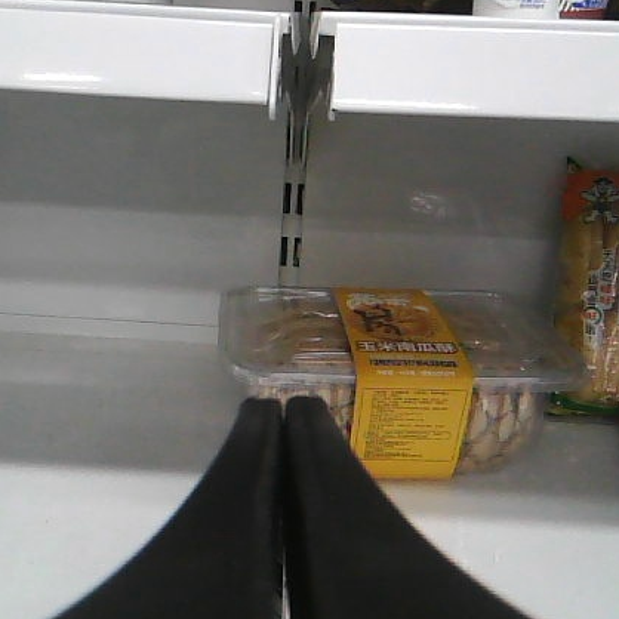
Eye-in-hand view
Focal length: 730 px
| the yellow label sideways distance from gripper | Right: 7.5 cm |
